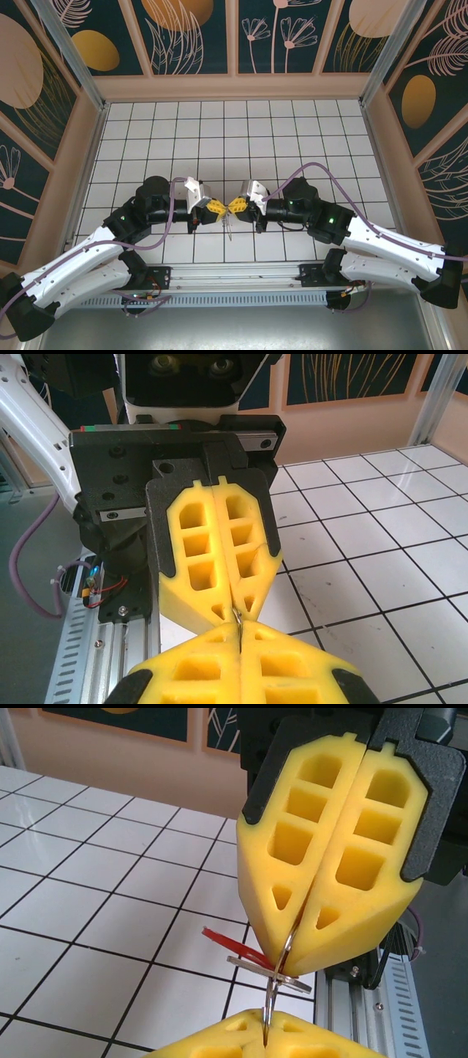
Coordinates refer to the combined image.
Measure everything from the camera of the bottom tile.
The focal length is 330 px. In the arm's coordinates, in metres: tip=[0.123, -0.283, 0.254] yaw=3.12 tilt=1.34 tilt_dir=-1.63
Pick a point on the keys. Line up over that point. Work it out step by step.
Keys: at (257, 967)
Going straight down, the gripper lands at: (262, 1027)
Offset right in the picture ≈ -0.004 m
Offset up in the picture ≈ 0.007 m
Picture right, in the arm's axes = (cos(yaw), sin(yaw)) = (cos(3.12), sin(3.12)) = (-1.000, 0.022)
Picture up, in the arm's axes = (-sin(yaw), cos(yaw)) = (-0.022, -1.000)
Move = offset right × picture right + offset up × picture up = -0.004 × (-1.000, 0.022) + 0.007 × (-0.022, -1.000) = (0.004, -0.007) m
New position = tip + move = (0.123, -0.283) + (0.004, -0.007) = (0.127, -0.290) m
Distance to move = √(0.004² + (-0.007)²) = 0.008 m
Lined up already (within 0.02 m)? 0.008 < 0.02, so yes
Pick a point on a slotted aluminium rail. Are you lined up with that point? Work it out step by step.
Slotted aluminium rail: at (385, 1022)
Going straight down, the gripper lands at: (262, 1027)
Offset right in the picture ≈ 0.186 m
Offset up in the picture ≈ 0.161 m
Picture right, in the arm's axes = (cos(yaw), sin(yaw)) = (cos(3.12), sin(3.12)) = (-1.000, 0.022)
Picture up, in the arm's axes = (-sin(yaw), cos(yaw)) = (-0.022, -1.000)
Move = offset right × picture right + offset up × picture up = 0.186 × (-1.000, 0.022) + 0.161 × (-0.022, -1.000) = (-0.190, -0.157) m
New position = tip + move = (0.123, -0.283) + (-0.190, -0.157) = (-0.067, -0.440) m
Distance to move = √((-0.190)² + (-0.157)²) = 0.246 m
Lined up (within 0.02 m)? 0.246 ≥ 0.02, so no
